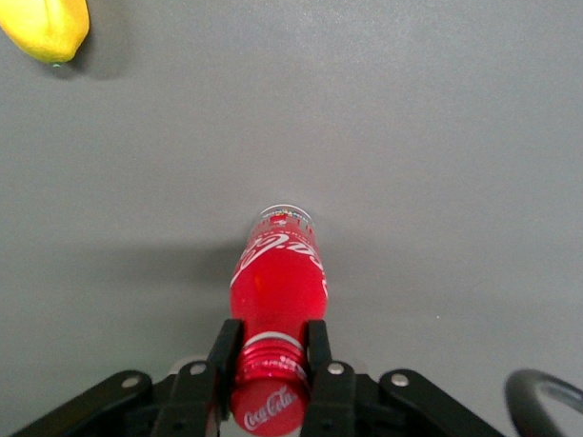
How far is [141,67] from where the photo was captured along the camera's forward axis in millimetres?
258

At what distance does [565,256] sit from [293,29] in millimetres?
291

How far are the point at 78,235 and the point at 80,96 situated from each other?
0.345ft

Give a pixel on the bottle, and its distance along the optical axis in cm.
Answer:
(279,277), 15.8 cm

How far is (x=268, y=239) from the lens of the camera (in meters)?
0.191

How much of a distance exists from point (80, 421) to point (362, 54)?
0.263m

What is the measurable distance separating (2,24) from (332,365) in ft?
0.855

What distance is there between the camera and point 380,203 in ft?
0.953

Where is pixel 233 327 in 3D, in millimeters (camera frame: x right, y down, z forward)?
(-22, 42, 142)

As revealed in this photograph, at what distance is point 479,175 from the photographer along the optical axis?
28.9 cm

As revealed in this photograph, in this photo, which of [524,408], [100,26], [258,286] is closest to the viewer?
[258,286]

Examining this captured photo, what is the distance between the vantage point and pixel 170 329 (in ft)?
1.013

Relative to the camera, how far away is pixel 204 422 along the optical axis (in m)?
0.087

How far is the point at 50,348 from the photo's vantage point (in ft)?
1.013

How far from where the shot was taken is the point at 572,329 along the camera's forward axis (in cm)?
32.8

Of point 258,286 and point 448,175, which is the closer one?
point 258,286

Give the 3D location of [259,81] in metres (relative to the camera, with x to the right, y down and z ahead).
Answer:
(-0.023, -0.099, 0.264)

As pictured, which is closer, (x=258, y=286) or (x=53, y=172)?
(x=258, y=286)
